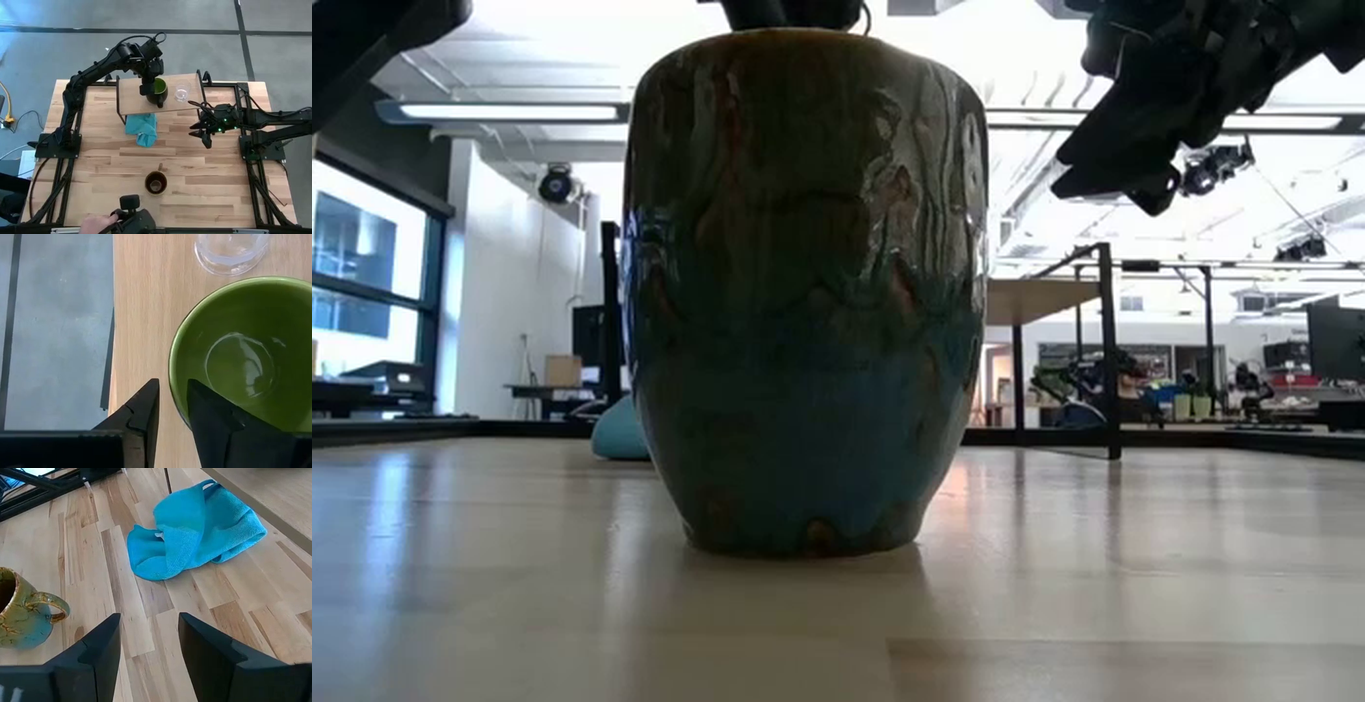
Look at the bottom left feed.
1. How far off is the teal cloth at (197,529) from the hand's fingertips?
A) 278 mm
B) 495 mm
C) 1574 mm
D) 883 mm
A
